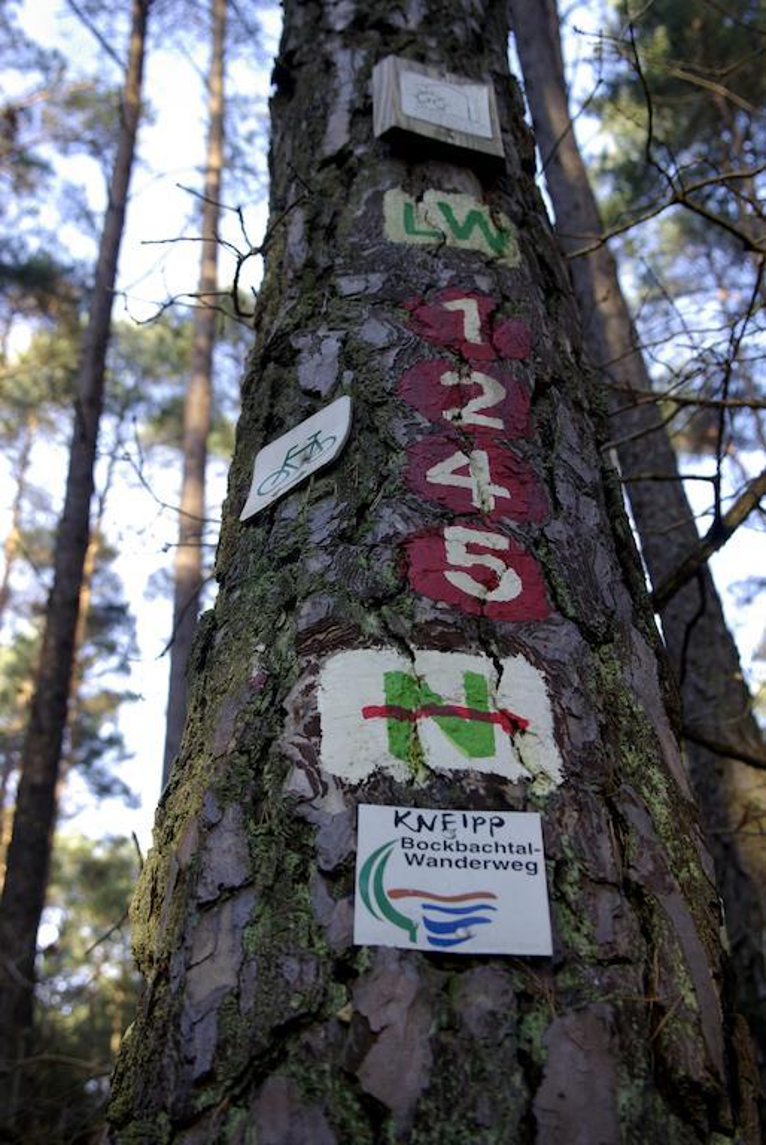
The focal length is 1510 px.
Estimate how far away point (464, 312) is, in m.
1.015
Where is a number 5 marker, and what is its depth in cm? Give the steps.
Position in the image: (477, 573)
Edge pixels: (404, 546), (546, 598)
Size in the image = sqrt((546 - 404)**2 + (598 - 546)**2) = 151 px
Actual size ~ 8.7 cm
Depth = focal length * actual size / size in the image = 1510 * 8.7 / 151 = 87.0 cm
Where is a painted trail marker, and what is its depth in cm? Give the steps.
Position in the image: (435, 717)
Edge pixels: (319, 705), (552, 726)
Size in the image = sqrt((552 - 319)**2 + (726 - 705)**2) = 234 px
Actual size ~ 12.6 cm
Depth = focal length * actual size / size in the image = 1510 * 12.6 / 234 = 81.3 cm
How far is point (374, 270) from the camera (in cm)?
104.4
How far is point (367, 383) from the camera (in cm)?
97.4
